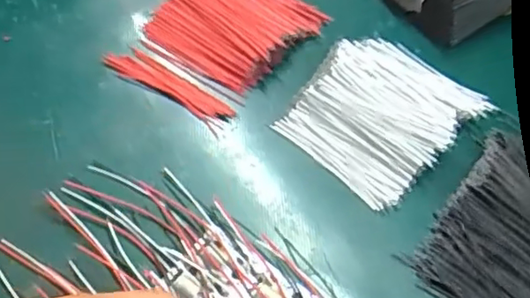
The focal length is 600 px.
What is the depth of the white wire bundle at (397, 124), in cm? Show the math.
Edge pixels: (319, 67), (437, 161)
Physical span ~ 9.2 cm
Span in pixels = sqrt((437 - 319)**2 + (161 - 67)**2) = 151 px
Distance = focal length * physical span / span in pixels = 600 * 9.2 / 151 = 36.6 cm
